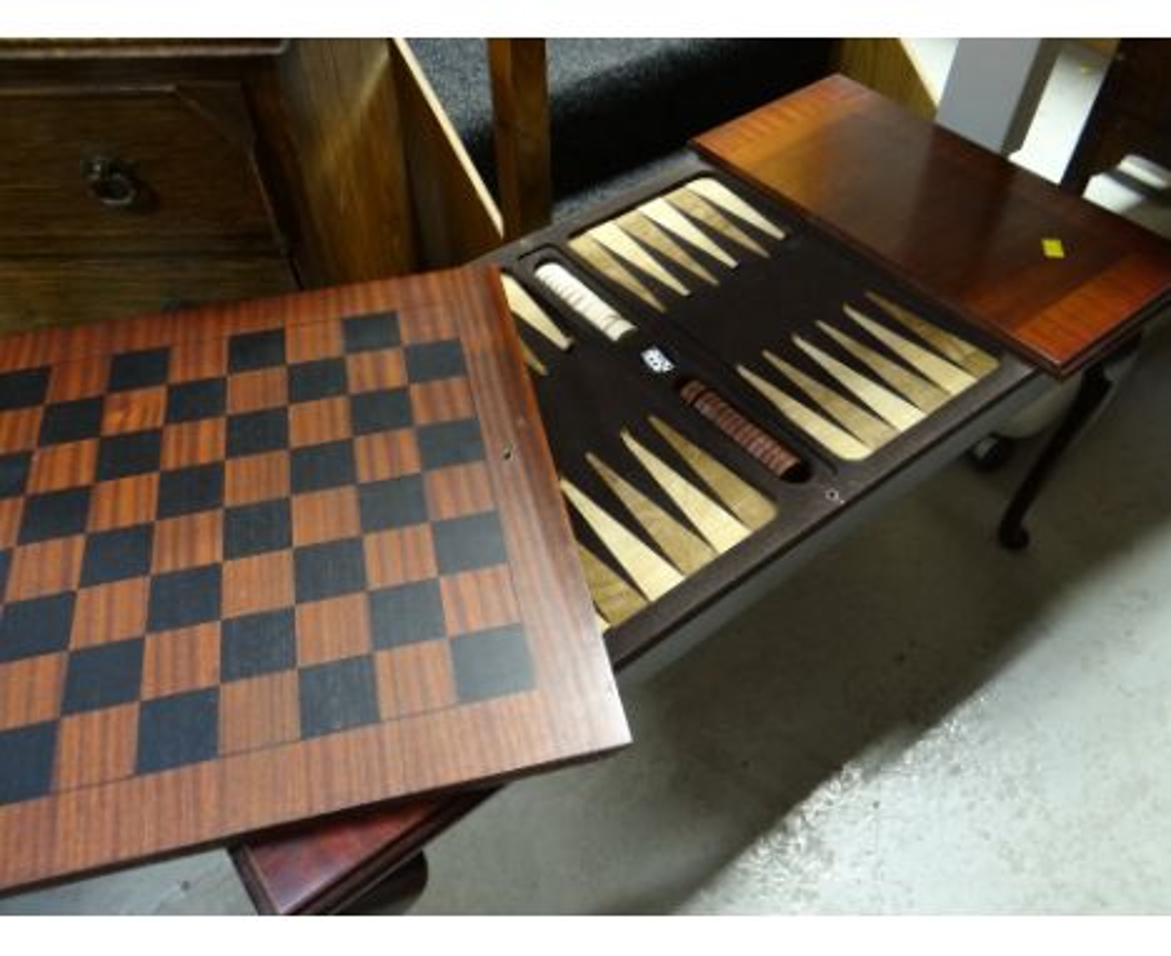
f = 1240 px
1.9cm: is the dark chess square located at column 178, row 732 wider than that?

Yes

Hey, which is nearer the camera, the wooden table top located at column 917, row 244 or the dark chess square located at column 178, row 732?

The dark chess square

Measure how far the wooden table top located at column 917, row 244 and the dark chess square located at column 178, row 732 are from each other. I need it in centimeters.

60.3cm

